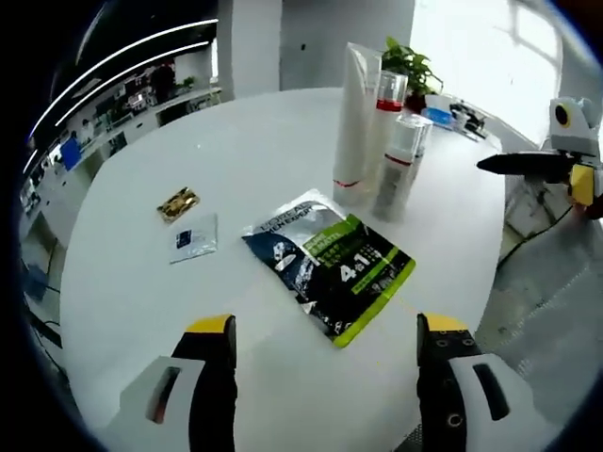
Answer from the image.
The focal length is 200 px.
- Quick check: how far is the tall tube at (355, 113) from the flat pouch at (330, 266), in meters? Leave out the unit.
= 0.146
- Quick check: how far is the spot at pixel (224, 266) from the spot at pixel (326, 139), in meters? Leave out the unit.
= 0.332
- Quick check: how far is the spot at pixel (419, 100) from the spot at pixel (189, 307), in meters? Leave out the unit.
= 1.083
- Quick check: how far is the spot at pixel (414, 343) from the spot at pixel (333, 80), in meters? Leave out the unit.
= 3.039
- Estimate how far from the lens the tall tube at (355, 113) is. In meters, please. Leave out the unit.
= 0.160
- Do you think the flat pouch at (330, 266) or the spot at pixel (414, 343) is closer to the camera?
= spot at pixel (414, 343)
